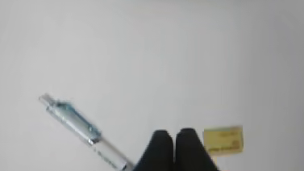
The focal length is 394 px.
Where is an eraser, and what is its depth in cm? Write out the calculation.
Position in the image: (223, 139)
Edges: (222, 127), (224, 155)
Apparent span = √((224 - 222)² + (155 - 127)²) = 28 px
Actual span ≈ 2.3 cm
Distance from the camera = focal length × actual span / apparent span = 394 × 2.3 / 28 = 32.4 cm
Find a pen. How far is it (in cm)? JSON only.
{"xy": [85, 133], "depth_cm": 33.3}
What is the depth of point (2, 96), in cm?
33.5
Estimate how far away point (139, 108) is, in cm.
34.2
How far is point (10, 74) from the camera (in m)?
0.334
